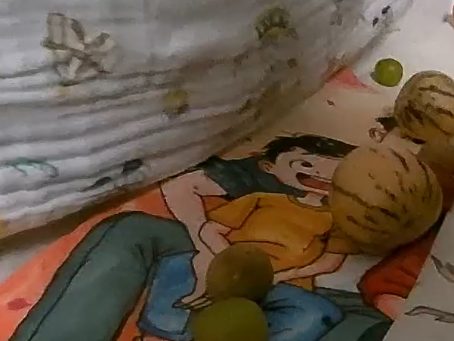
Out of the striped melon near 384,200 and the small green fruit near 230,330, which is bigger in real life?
The striped melon
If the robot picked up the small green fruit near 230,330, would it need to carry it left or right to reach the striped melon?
Right
